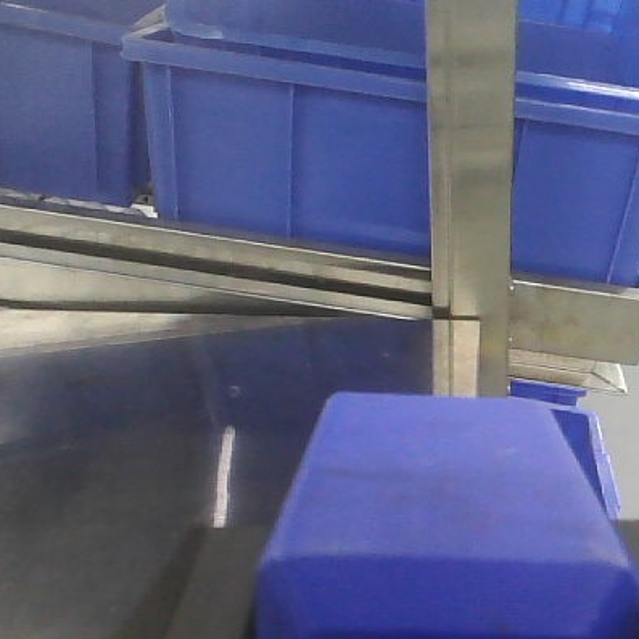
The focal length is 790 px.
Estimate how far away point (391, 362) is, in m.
0.602
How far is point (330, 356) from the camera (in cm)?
61.4
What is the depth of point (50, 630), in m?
0.377
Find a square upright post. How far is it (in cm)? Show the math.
Position in the image: (470, 176)
Opposite edges: (430, 197), (511, 197)
Size in pixels = 511 - 430 = 81 px
Physical size ~ 6.3 cm
Distance = focal length * physical size / size in pixels = 790 * 6.3 / 81 = 61.4 cm
